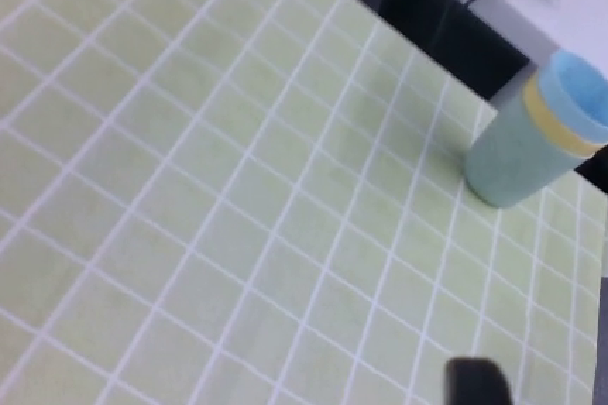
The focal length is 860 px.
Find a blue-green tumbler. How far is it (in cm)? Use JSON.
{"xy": [542, 131], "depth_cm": 58.8}
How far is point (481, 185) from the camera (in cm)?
63.9
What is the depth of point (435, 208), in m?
0.607
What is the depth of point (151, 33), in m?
0.548
